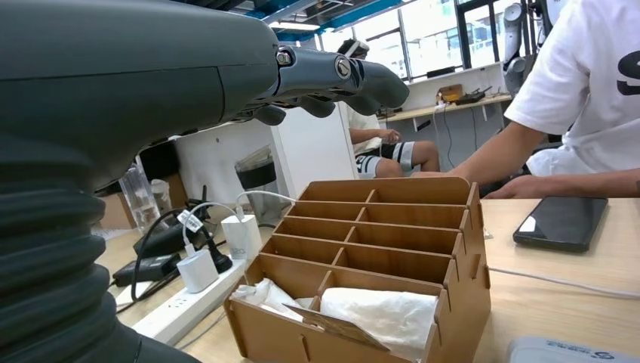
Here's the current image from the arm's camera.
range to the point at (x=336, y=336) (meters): 0.219
